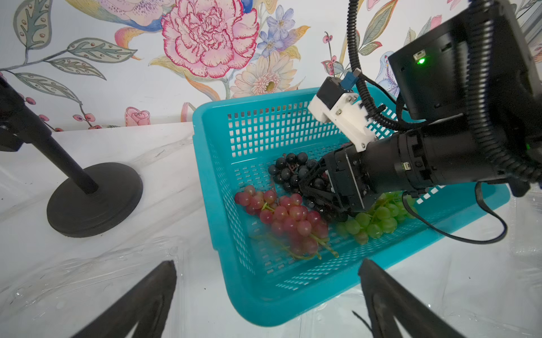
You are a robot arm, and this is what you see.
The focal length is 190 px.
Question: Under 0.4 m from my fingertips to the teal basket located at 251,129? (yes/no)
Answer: yes

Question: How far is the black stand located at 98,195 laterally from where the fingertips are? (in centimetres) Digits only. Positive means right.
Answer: -23.7

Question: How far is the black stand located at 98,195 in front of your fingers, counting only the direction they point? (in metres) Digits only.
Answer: 0.156

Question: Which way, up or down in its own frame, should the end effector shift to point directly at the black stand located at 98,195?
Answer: down

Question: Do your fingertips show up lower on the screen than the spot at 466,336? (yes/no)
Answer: no

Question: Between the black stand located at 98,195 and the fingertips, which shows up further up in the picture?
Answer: the black stand located at 98,195

